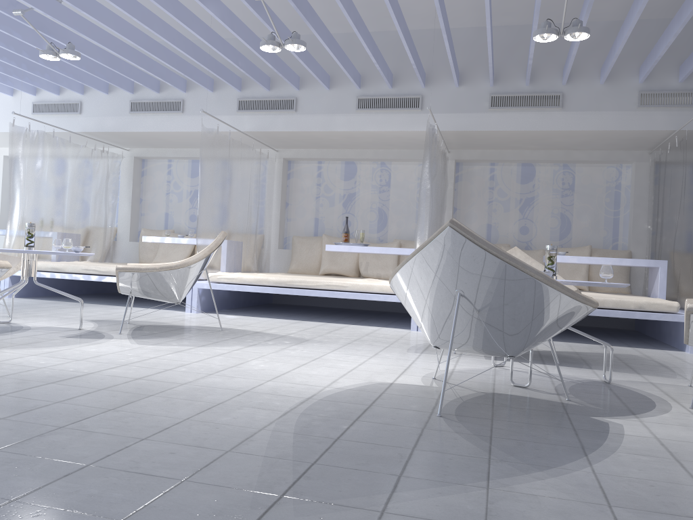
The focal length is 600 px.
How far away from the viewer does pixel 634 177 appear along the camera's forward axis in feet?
22.1

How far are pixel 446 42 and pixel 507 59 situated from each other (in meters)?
1.38

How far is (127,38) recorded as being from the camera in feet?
17.6

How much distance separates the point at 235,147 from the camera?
6.60m

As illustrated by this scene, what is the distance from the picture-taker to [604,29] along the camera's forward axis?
5892mm

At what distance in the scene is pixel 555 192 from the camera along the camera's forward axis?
23.3 feet

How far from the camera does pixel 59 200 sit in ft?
23.2

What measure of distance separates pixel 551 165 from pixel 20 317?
18.9 feet

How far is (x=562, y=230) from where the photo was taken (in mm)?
7091

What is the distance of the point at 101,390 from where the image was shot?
2.40 meters

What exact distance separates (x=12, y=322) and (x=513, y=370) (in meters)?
3.52

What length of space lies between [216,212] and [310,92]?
5.62 feet

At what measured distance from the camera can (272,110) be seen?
22.1 feet

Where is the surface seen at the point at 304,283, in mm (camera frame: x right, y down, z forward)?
(-386, 217, 5568)

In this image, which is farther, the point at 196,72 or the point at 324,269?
the point at 324,269

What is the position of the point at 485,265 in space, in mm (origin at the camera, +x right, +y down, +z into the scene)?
(533, 19, 2300)

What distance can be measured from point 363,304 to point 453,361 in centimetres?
385

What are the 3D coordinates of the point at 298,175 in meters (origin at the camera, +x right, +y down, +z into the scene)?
(-0.64, -1.11, 7.93)

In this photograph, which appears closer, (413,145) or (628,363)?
(628,363)

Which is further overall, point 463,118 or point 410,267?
point 463,118

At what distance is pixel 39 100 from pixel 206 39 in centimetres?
344

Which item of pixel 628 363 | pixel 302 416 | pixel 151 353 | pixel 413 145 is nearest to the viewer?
pixel 302 416

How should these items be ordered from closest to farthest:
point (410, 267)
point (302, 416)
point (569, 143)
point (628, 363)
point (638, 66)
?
point (302, 416) → point (410, 267) → point (628, 363) → point (638, 66) → point (569, 143)
